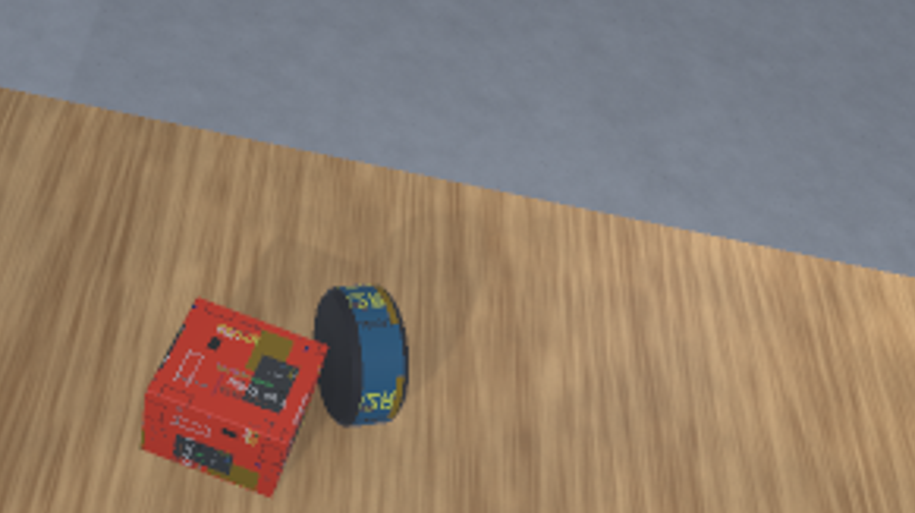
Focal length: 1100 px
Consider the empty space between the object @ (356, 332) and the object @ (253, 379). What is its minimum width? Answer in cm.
0.7

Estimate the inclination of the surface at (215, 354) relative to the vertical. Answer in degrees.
90

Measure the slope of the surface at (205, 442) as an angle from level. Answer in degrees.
90

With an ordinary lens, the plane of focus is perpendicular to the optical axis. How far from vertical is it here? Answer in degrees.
44

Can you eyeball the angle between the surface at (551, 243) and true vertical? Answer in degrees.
90

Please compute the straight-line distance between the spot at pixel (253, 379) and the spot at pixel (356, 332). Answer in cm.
6.5

